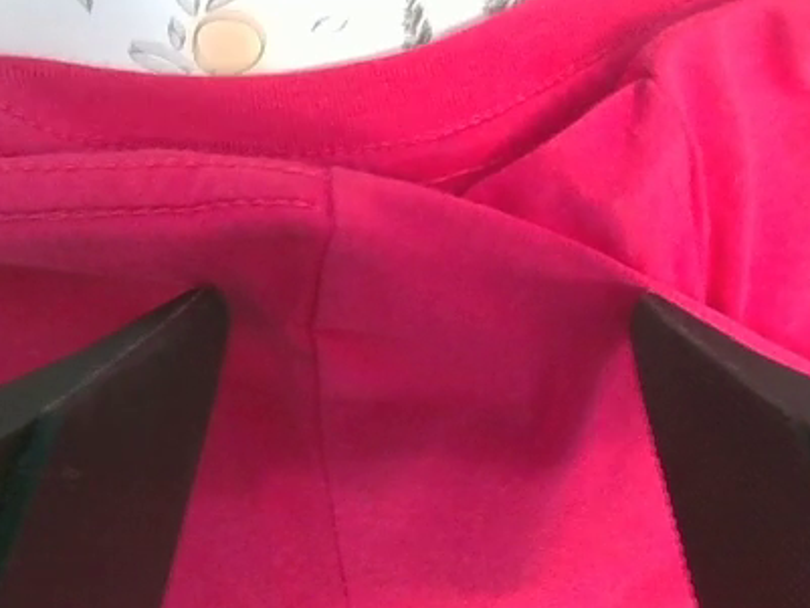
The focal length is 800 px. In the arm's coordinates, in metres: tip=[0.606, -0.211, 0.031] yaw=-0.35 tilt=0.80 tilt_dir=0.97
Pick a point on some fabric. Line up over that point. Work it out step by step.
Fabric: pixel (433, 231)
Spot straight below the gripper: (421, 309)
Error right in the image ≈ 0.000 m
Error up in the image ≈ 0.016 m
Image right, in the arm's axes = (cos(yaw), sin(yaw)) = (cos(-0.35), sin(-0.35)) = (0.939, -0.343)
Image up, in the arm's axes = (-sin(yaw), cos(yaw)) = (0.343, 0.939)
Move = error right × image right + error up × image up = 0.000 × (0.939, -0.343) + 0.016 × (0.343, 0.939) = (0.005, 0.015) m
Target = tip + move = (0.606, -0.211) + (0.005, 0.015) = (0.611, -0.196) m
Length of the move = √(0.005² + 0.015²) = 0.016 m
Already lined up (within 0.02 m)? 0.016 < 0.02, so yes
